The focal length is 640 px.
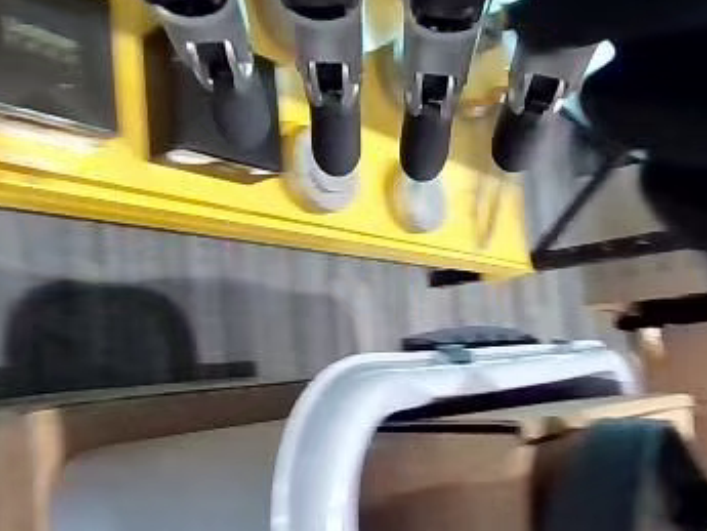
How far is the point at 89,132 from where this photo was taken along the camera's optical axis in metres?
0.455

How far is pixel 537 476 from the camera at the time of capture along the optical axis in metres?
0.254

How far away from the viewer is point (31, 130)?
0.439 m

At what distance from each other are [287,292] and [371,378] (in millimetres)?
584

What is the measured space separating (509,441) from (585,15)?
232 mm

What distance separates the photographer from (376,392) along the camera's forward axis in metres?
0.295

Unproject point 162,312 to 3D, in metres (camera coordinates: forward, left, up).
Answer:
(0.740, 0.218, -0.057)

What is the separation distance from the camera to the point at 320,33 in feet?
0.417

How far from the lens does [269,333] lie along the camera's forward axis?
0.851 metres

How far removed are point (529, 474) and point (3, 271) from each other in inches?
21.64

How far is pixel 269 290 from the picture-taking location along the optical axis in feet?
2.802

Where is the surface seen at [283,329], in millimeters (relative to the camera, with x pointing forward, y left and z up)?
(869, 94, -90)

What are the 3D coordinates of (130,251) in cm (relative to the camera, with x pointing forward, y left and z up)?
(71.6, 24.5, 1.3)

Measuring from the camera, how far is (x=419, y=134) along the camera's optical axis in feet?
0.553

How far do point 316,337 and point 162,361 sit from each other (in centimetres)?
24.3

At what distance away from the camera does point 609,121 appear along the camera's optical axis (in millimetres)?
65
